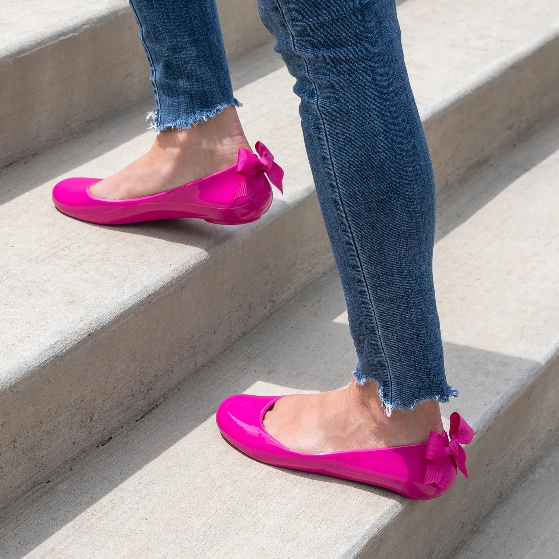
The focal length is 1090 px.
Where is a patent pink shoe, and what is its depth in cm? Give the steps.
Position in the image: (352, 466)
Edge pixels: (218, 425), (466, 472)
Size in the image = sqrt((466 - 218)^2 + (472 - 425)^2) = 252 px
True size ≈ 25.1 cm
Depth = focal length * true size / size in the image = 1090 * 25.1 / 252 = 108.6 cm
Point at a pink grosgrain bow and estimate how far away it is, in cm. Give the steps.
Position in the image: (447, 451)
Edge pixels: (432, 483), (463, 418)
Size in the image = sqrt((463 - 432)^2 + (483 - 418)^2) = 72 px
True size ≈ 6.9 cm
Depth = focal length * true size / size in the image = 1090 * 6.9 / 72 = 104.5 cm
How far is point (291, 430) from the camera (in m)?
1.139
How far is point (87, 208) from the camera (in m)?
1.289
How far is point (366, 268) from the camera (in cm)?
95.1
